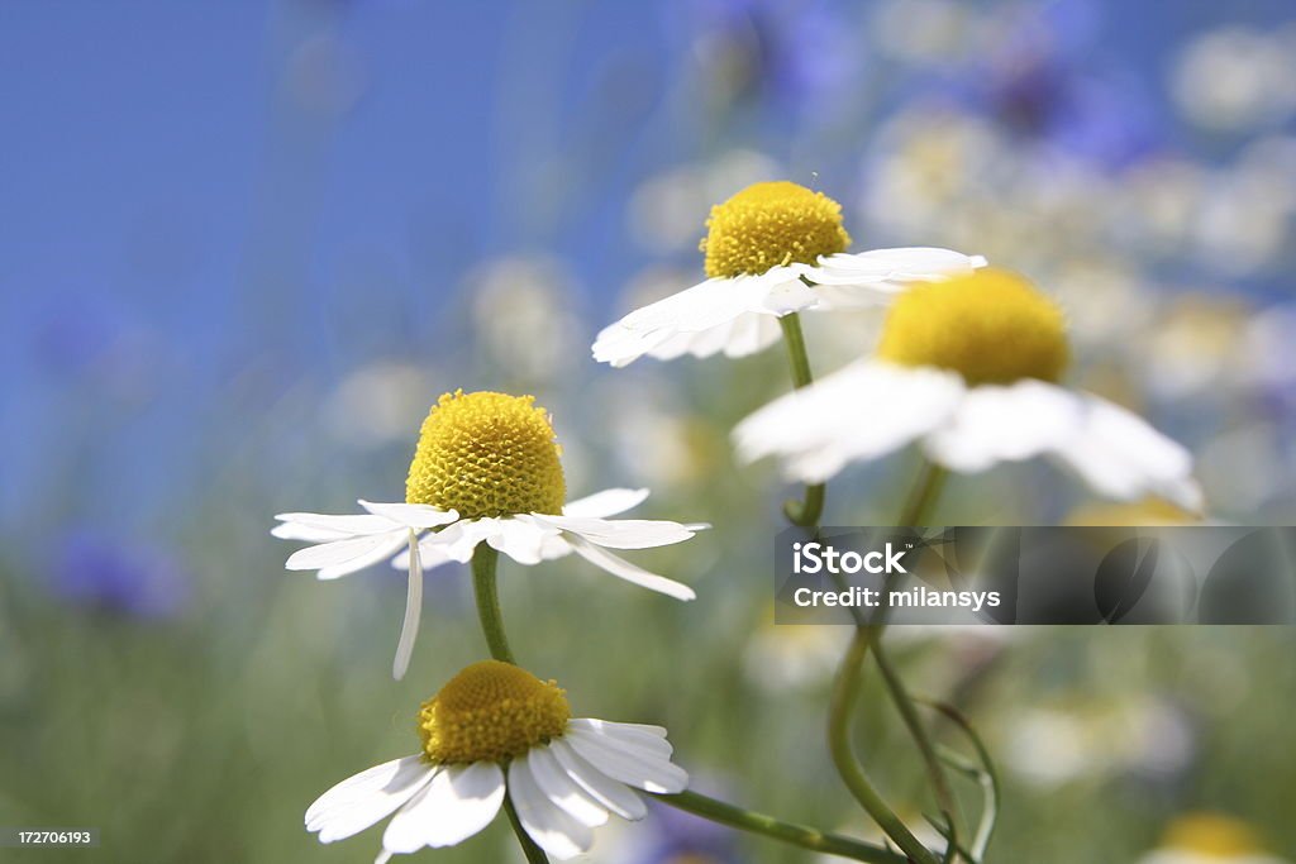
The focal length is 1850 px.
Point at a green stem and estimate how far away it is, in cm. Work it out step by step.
Pixel: (800, 380)
Opposite edges: (795, 313), (808, 525)
Apparent size = √((808 − 795)² + (525 − 313)²) = 212 px
Real size ≈ 1.2 cm
Distance = focal length × real size ÷ apparent size = 1850 × 1.2 ÷ 212 = 10.5 cm
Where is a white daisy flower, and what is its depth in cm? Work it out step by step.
Pixel: (971, 397)
Opposite edges: (738, 425), (1189, 456)
Apparent size = √((1189 − 738)² + (456 − 425)²) = 452 px
Real size ≈ 2.2 cm
Distance = focal length × real size ÷ apparent size = 1850 × 2.2 ÷ 452 = 9.0 cm
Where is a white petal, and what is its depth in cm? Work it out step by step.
Pixel: (848, 418)
Opposite edges: (739, 448), (962, 383)
Apparent size = √((962 − 739)² + (448 − 383)²) = 232 px
Real size ≈ 1.1 cm
Distance = focal length × real size ÷ apparent size = 1850 × 1.1 ÷ 232 = 8.8 cm
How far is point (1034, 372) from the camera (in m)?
0.09
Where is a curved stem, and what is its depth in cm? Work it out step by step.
Pixel: (881, 657)
Opposite edges: (923, 461), (952, 835)
Apparent size = √((952 − 923)² + (835 − 461)²) = 375 px
Real size ≈ 1.9 cm
Distance = focal length × real size ÷ apparent size = 1850 × 1.9 ÷ 375 = 9.4 cm
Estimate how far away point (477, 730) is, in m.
0.10
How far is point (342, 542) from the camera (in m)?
0.10
